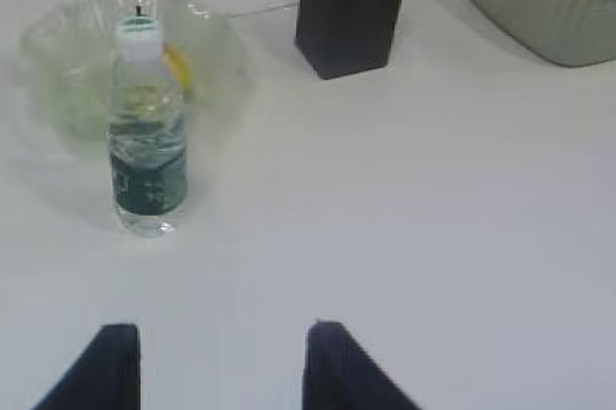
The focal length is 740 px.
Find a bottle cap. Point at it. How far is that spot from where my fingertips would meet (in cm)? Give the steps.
Where the fingertips would meet: pixel (221, 377), depth: about 12.0 cm
Bottle cap: pixel (138, 33), depth: about 47.7 cm
Ahead = object depth - fingertip depth = 47.7 - 12.0 = 35.7 cm
Right of the fingertips: about -4.7 cm
Down from the fingertips: about -12.7 cm
Distance = sqrt(ahead^2 + right^2 + down^2) = sqrt(35.7^2 + (-4.7)^2 + (-12.7)^2) = 38.2 cm
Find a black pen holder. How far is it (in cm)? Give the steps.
Position in the image: (346, 21)
Opposite edges: (299, 9), (395, 22)
Size in the image = sqrt((395 - 299)^2 + (22 - 9)^2) = 97 px
Physical size: about 9.5 cm
Depth = focal length * physical size / size in the image = 740 * 9.5 / 97 = 72.5 cm
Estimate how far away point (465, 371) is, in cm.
49.9
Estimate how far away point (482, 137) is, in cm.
67.4
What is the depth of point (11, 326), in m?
0.53
